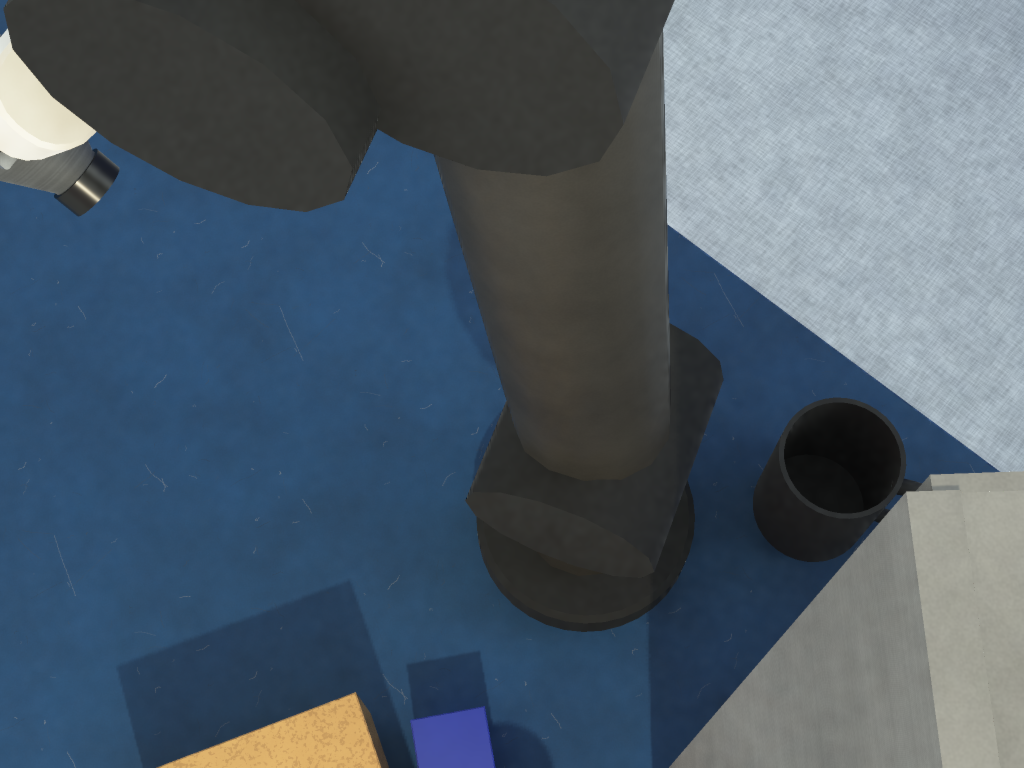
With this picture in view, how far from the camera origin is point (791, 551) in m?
0.93

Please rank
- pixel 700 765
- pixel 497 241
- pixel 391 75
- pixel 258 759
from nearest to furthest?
pixel 391 75 → pixel 497 241 → pixel 700 765 → pixel 258 759

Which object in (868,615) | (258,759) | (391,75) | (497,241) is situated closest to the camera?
(868,615)

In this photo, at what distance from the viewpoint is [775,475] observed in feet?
2.85

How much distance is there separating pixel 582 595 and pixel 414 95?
0.55m

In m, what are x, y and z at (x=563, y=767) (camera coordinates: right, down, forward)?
(0.031, 0.231, 0.896)

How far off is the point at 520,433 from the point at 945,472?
37.4 centimetres

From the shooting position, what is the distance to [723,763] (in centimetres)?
57.8

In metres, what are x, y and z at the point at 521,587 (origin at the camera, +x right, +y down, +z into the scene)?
(0.006, 0.123, 0.899)

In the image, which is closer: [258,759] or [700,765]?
[700,765]

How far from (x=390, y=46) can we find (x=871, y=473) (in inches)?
24.14

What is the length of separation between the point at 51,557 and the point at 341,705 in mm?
240

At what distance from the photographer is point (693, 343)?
75.3 cm

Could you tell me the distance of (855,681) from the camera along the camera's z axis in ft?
1.14

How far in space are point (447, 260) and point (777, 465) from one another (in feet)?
0.93

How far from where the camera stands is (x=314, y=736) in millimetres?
819

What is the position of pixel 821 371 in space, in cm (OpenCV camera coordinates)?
(20.4, -0.8, 98.3)

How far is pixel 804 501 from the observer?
844 mm

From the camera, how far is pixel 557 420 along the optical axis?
2.132 feet

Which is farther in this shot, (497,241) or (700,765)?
(700,765)

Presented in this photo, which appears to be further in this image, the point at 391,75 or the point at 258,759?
the point at 258,759

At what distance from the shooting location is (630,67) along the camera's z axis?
14.25 inches

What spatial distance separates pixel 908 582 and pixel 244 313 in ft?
2.47
